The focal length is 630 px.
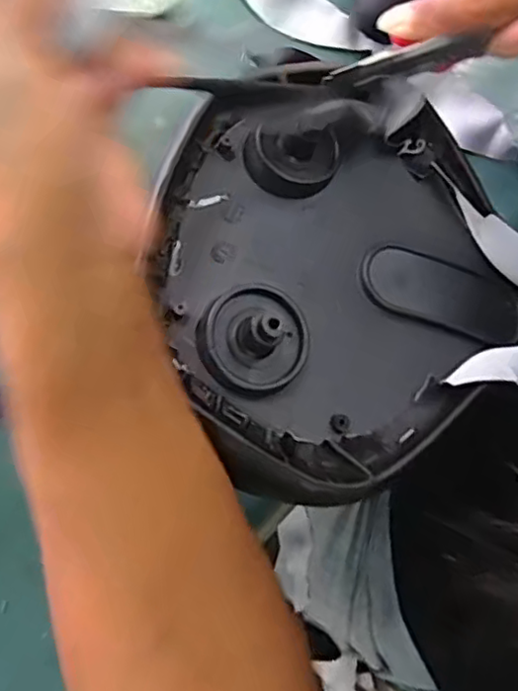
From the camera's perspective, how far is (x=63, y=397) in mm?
177

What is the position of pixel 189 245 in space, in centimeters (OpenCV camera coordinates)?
(-3.0, -4.4, 26.8)

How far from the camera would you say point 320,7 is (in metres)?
0.330

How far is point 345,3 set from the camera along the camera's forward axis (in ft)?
1.088

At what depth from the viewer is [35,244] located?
158 millimetres

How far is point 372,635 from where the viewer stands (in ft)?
1.557

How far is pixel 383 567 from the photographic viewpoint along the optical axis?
17.36 inches

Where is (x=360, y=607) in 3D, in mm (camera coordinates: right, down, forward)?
(61, 155, 468)

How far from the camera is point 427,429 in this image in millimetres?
252

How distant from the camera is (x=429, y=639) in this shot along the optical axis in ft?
1.407

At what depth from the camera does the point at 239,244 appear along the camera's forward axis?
274 millimetres

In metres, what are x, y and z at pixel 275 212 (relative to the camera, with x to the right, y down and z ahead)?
(0.007, -0.061, 0.279)

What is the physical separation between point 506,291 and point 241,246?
0.123 m

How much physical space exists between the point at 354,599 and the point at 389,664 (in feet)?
0.148
